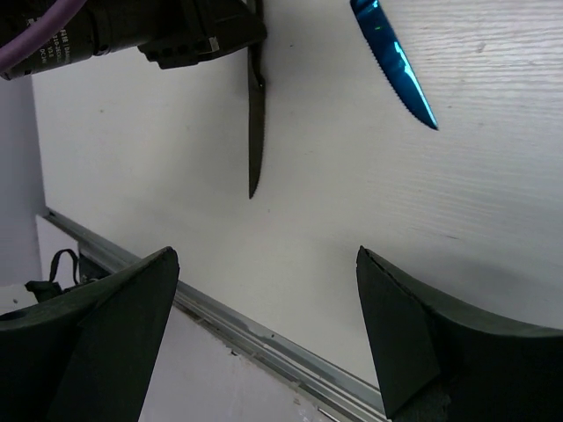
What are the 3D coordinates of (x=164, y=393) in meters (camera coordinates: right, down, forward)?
(-0.185, 0.281, 0.541)

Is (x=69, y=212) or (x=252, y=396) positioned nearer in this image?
(x=252, y=396)

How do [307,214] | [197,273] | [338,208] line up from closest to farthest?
[338,208]
[307,214]
[197,273]

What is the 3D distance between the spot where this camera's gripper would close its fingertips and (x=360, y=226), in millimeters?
162

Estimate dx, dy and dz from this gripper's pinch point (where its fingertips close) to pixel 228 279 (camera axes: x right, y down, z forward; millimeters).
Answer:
(-57, 58, 258)

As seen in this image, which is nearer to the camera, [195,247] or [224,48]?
[224,48]

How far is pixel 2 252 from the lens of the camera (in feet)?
2.343

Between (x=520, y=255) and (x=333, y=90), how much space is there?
0.184 meters

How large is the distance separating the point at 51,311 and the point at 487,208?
25.1 cm

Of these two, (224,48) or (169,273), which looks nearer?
(169,273)

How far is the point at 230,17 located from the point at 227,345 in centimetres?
35.6

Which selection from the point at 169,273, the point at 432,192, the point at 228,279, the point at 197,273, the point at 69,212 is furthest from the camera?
the point at 69,212

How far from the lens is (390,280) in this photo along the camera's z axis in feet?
0.344

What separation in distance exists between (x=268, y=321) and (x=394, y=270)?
28.7cm

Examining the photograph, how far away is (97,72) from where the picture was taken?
49.9 centimetres

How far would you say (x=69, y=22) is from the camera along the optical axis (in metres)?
0.185

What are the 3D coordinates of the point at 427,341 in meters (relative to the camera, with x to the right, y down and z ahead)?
(0.033, 0.029, 0.078)

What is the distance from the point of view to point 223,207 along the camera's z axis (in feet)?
1.277

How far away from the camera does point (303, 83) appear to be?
0.992 feet

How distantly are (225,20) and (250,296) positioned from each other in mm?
274

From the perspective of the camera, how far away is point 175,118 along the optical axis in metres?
0.412

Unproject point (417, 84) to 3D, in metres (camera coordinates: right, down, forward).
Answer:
(0.097, -0.095, 0.246)

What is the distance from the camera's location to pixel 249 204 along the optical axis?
0.365 m

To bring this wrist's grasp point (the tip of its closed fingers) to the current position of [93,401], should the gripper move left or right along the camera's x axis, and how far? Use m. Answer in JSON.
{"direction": "left", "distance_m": 0.039}

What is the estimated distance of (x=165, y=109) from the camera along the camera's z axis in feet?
1.378

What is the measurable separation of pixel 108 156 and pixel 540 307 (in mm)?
548

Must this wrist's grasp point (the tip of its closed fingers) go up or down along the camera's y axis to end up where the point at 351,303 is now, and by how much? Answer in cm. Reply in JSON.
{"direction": "down", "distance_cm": 6.3}
